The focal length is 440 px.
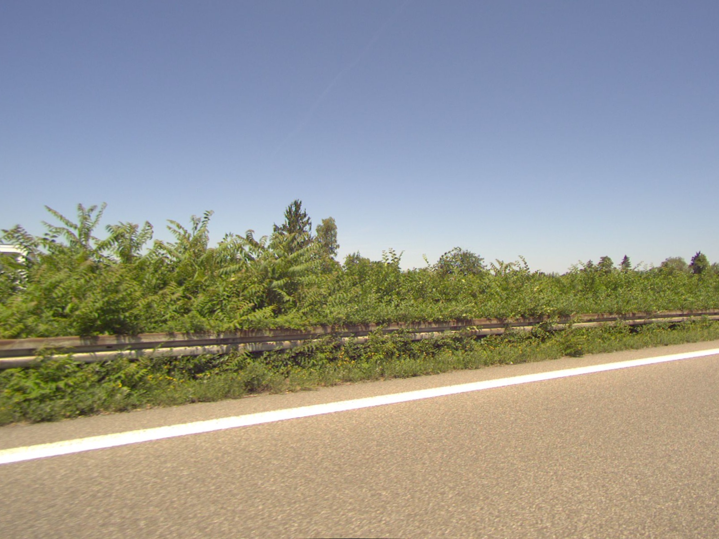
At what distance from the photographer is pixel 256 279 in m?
6.79

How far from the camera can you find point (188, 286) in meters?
6.44

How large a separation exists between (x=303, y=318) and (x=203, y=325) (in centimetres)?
140

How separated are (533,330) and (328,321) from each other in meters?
4.64

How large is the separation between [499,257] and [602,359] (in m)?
4.29

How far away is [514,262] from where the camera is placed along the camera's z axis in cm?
1101

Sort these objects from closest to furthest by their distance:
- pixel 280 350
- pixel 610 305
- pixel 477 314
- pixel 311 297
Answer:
pixel 280 350, pixel 311 297, pixel 477 314, pixel 610 305

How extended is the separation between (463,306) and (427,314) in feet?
2.55

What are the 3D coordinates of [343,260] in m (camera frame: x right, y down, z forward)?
(-0.33, -0.17, 8.91)

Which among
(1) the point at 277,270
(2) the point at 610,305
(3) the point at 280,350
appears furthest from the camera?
(2) the point at 610,305

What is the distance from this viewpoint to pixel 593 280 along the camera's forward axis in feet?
39.4

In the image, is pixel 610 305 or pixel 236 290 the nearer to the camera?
pixel 236 290

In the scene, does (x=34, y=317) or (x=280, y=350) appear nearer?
(x=34, y=317)

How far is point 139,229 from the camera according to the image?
21.5 feet

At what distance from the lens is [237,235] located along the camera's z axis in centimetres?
724

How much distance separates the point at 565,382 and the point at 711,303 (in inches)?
384

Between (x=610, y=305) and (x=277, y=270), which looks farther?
(x=610, y=305)

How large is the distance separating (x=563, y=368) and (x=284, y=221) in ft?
217

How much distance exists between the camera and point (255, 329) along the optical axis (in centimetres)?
587

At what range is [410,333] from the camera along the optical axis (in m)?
7.22

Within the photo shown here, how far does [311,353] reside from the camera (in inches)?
248

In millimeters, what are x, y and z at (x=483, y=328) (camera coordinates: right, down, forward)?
(2275, 1040, 8137)

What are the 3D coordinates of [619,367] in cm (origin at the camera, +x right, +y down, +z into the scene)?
(425, 154, 729)
